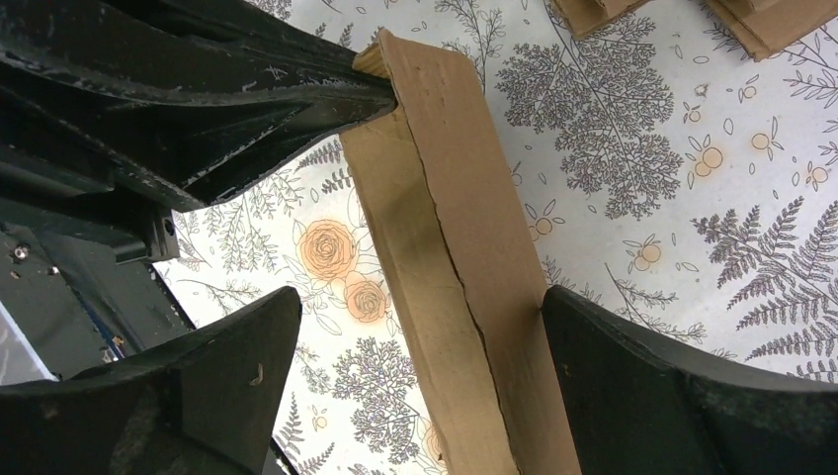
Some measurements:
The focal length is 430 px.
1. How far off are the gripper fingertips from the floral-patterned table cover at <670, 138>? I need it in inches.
About 7.0in.
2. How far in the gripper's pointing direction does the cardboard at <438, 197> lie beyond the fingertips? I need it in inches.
About 0.6in.
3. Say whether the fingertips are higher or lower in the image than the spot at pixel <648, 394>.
Higher.
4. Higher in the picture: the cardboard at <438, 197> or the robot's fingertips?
The cardboard at <438, 197>.
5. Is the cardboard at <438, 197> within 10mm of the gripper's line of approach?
Nope.
